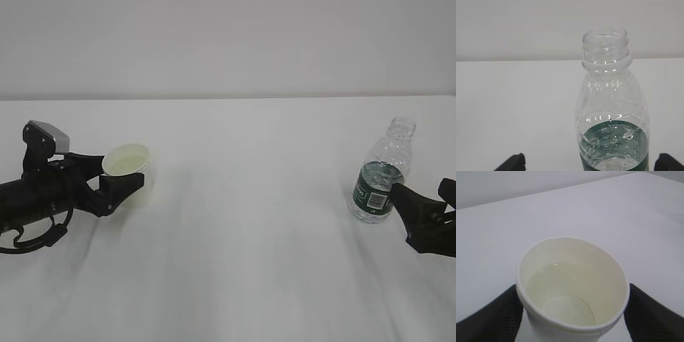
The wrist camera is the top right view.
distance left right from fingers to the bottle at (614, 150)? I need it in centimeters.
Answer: 2.1 centimeters right
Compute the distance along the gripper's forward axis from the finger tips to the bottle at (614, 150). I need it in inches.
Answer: about 2.1 inches
